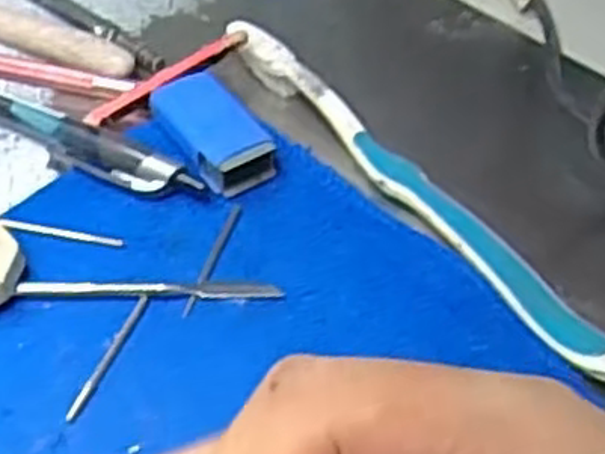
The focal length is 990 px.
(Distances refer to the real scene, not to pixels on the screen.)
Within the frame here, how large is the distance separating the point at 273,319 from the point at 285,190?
0.05m

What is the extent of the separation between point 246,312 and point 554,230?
104mm

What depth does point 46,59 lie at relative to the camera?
0.35 metres

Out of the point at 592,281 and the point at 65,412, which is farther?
the point at 592,281

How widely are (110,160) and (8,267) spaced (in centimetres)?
5.3

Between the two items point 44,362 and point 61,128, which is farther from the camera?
point 61,128

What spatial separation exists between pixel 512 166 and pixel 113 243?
133 millimetres

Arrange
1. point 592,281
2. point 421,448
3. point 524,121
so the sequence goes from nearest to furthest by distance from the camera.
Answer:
point 421,448 → point 592,281 → point 524,121

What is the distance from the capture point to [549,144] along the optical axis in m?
0.34

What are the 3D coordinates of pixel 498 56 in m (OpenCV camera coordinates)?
(0.072, -0.062, 0.368)

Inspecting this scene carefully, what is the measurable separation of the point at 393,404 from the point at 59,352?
0.14 metres

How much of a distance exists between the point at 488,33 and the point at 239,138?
120mm

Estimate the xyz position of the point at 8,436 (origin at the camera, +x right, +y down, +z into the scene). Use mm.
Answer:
(-77, 55, 255)

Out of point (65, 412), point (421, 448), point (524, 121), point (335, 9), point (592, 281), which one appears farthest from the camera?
point (335, 9)

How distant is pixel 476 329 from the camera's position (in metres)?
0.28

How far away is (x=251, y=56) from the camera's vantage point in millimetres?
345

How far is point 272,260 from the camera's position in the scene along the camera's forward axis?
29.6cm

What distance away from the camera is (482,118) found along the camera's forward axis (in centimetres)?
34.6

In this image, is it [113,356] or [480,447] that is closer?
[480,447]

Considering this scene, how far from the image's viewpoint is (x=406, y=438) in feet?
0.51

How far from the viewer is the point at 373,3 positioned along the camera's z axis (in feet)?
1.27

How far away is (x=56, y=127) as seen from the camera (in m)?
0.32

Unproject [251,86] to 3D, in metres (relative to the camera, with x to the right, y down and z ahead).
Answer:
(-0.018, -0.050, 0.357)
